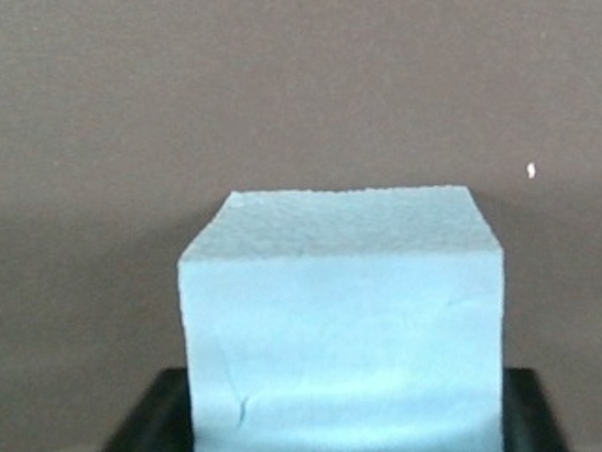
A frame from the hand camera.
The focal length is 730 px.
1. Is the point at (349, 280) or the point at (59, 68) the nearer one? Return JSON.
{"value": "point at (349, 280)"}
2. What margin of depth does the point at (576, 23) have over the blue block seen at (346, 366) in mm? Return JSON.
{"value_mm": 40}
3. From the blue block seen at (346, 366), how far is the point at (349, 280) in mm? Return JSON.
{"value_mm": 16}
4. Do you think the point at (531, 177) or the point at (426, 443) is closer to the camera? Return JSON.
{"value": "point at (426, 443)"}
